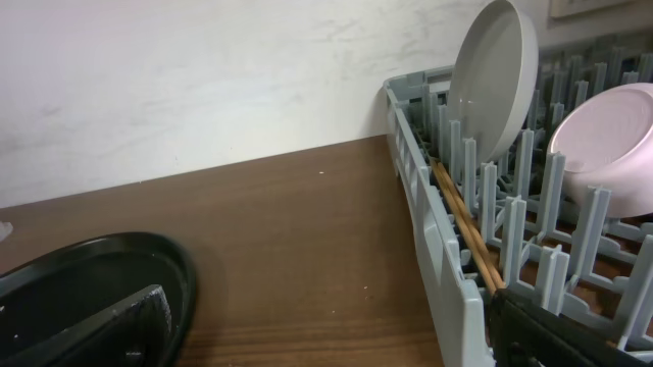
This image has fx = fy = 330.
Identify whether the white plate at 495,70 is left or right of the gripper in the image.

right

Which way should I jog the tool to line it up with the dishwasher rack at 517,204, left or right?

right

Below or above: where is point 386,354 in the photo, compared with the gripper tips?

below

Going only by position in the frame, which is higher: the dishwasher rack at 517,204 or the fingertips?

the dishwasher rack at 517,204

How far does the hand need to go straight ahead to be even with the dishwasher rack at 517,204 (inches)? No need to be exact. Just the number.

5

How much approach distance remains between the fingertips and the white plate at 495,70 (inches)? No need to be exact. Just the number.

13

